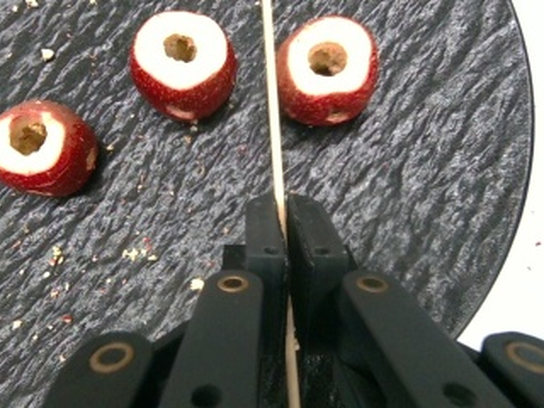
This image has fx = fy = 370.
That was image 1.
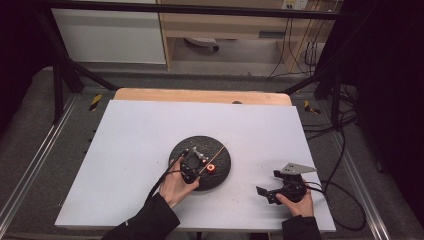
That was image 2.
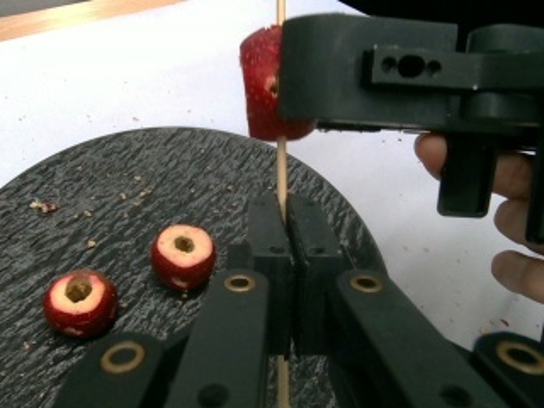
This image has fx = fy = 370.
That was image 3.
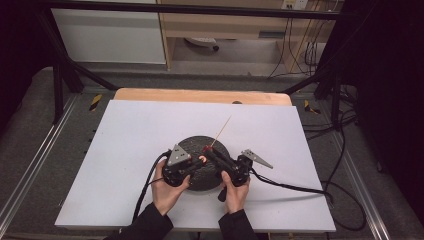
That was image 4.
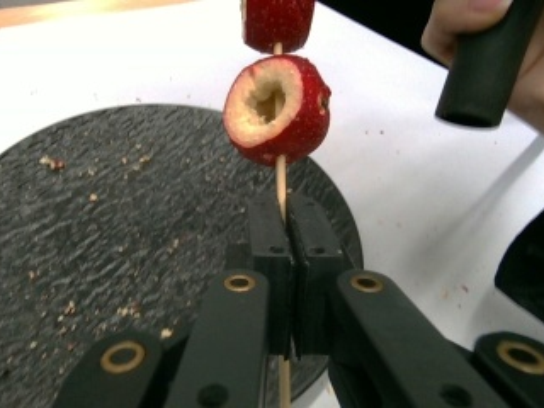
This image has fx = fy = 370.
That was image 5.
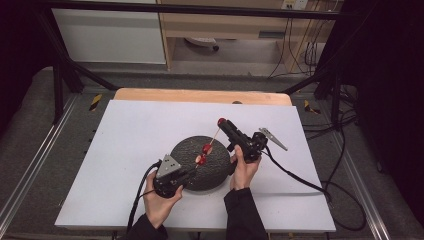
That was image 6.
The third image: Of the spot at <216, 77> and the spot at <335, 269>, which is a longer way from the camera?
I'd go with the spot at <216, 77>.

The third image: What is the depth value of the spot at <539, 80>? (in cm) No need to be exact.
Depth: 9 cm.

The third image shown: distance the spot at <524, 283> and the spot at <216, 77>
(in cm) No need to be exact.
Straight line: 28 cm.

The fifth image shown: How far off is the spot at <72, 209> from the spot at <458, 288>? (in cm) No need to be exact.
roughly 23 cm

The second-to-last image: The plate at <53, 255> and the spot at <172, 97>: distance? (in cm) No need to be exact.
About 18 cm apart.

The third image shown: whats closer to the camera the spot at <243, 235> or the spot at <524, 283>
The spot at <524, 283>, I think.

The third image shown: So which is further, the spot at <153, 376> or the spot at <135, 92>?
The spot at <135, 92>, it's more distant.

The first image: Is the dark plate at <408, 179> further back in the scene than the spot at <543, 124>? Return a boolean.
False

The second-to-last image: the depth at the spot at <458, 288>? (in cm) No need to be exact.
It's about 23 cm away.

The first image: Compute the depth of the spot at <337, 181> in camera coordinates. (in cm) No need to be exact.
Maybe 12 cm.

